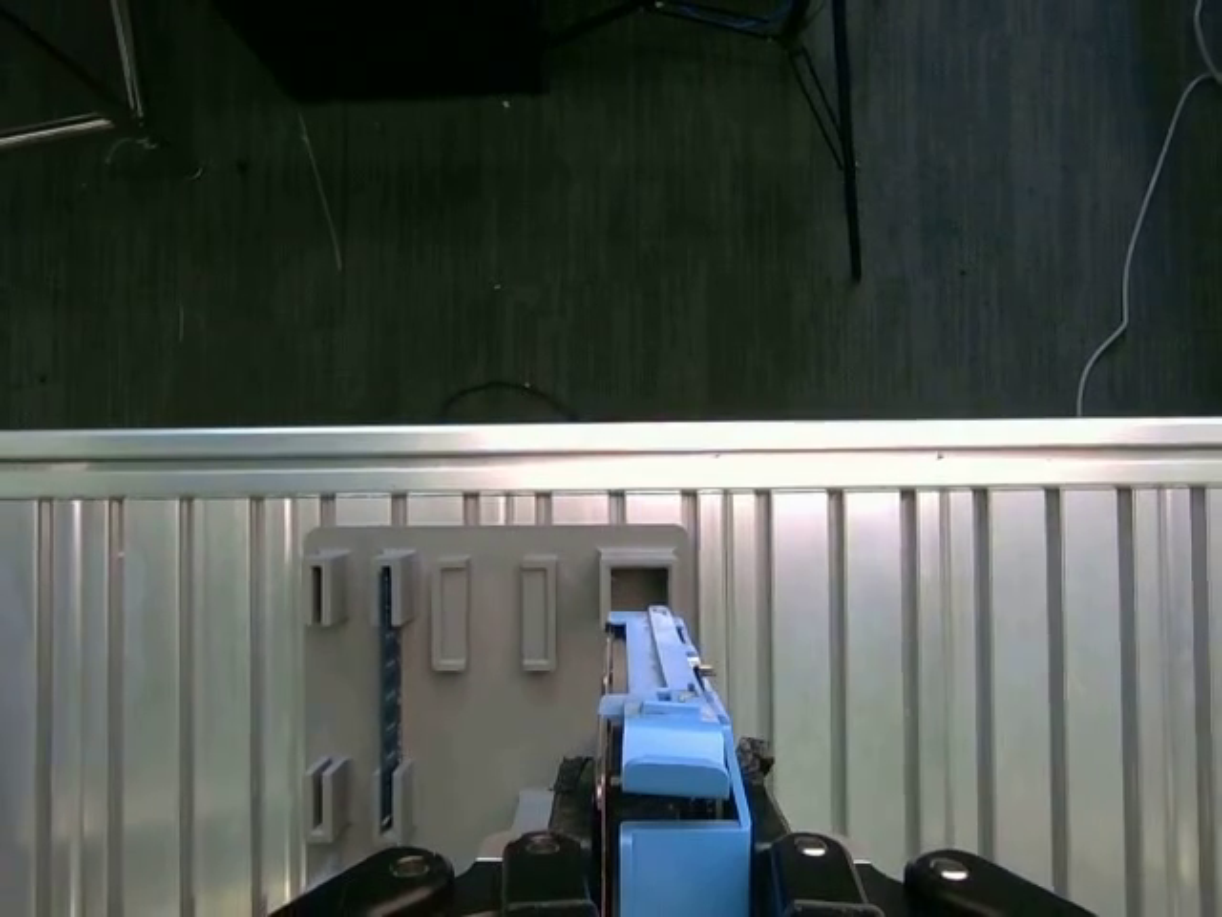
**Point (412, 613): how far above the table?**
1.5 centimeters

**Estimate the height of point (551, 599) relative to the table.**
1.5 centimeters

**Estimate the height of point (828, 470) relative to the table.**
0.0 centimeters

